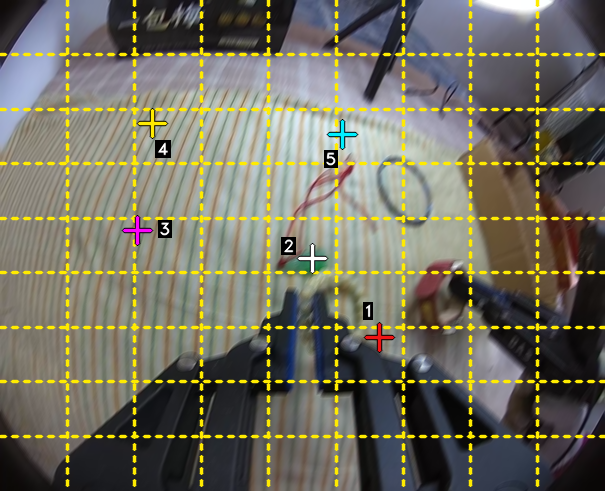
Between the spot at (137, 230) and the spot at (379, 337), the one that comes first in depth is the spot at (137, 230).
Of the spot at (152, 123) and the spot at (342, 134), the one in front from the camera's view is the spot at (152, 123).
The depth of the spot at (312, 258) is 0.155 m.
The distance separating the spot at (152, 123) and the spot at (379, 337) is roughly 0.245 m.
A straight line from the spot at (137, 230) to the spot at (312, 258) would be 0.119 m long.
